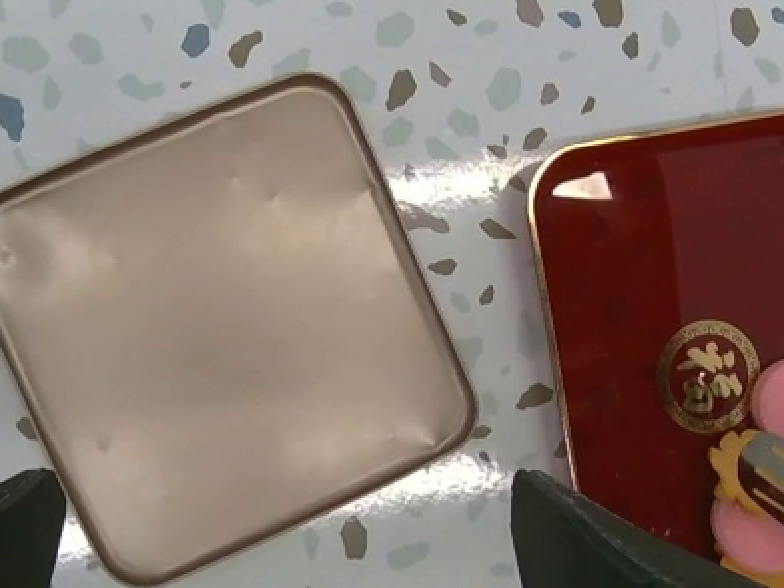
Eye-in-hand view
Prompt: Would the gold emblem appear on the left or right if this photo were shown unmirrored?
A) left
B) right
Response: B) right

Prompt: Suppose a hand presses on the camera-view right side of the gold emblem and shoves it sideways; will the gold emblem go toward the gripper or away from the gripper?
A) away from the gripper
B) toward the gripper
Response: B) toward the gripper

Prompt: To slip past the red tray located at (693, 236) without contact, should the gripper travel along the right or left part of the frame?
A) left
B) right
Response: A) left

